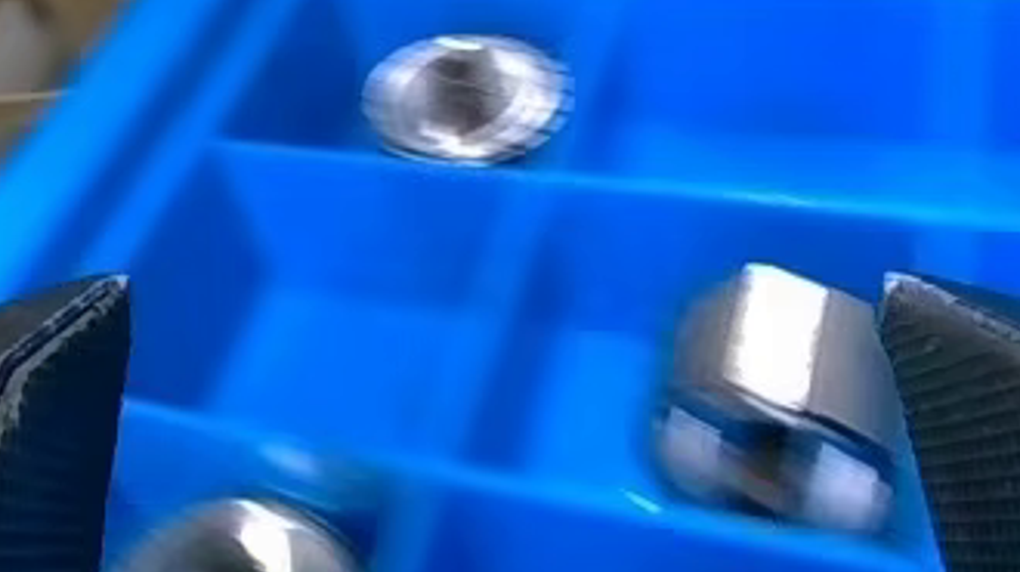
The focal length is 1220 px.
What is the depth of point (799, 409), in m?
0.148
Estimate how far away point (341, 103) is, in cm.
22.8
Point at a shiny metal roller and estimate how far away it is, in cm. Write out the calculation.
Pixel: (462, 97)
Endpoints: (366, 100), (567, 100)
Apparent size = 567 − 366 = 201 px
Actual size ≈ 3.4 cm
Distance = focal length × actual size ÷ apparent size = 1220 × 3.4 ÷ 201 = 20.6 cm
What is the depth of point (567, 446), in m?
0.178
